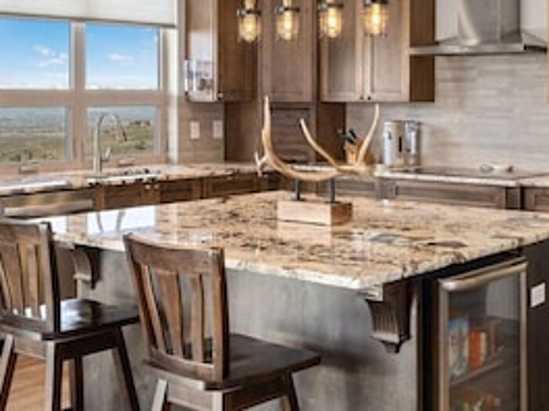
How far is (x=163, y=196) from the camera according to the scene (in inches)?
246

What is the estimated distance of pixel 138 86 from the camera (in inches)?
273

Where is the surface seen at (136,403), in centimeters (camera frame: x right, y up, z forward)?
(-49, -71, 360)

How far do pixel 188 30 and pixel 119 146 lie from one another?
3.30ft

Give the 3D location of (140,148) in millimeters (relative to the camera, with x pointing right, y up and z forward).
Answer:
(-938, 411, 6962)

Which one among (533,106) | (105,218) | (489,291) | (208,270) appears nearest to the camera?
(208,270)

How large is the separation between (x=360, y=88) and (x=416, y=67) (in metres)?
0.44

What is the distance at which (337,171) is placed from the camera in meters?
3.57

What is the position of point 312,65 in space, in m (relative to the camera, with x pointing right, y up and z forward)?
(0.28, 1.01, 6.86)

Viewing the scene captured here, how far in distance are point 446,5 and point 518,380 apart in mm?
3938

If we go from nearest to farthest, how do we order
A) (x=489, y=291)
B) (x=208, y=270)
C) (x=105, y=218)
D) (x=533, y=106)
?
(x=208, y=270) < (x=489, y=291) < (x=105, y=218) < (x=533, y=106)

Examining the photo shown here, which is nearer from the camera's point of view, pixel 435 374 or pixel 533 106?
pixel 435 374

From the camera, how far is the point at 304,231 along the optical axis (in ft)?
11.3

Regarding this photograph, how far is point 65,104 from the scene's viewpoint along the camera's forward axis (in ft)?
21.2

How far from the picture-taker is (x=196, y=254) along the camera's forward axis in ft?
8.64

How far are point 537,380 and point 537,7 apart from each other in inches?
135

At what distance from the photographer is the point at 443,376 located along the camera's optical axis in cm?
293

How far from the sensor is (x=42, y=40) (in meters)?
6.30

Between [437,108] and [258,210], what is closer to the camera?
[258,210]

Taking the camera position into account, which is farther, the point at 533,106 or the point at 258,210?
the point at 533,106

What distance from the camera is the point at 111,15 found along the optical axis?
6.65m

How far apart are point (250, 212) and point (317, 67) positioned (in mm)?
3104

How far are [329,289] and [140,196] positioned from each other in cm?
313
